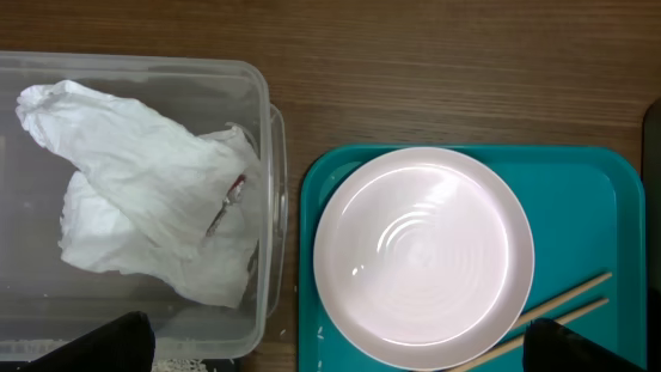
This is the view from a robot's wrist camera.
Does the pale pink plate surpass 30 centimeters in width? True or false?

false

What is the distance between the camera and the pale pink plate?

Roughly 34.2 centimeters.

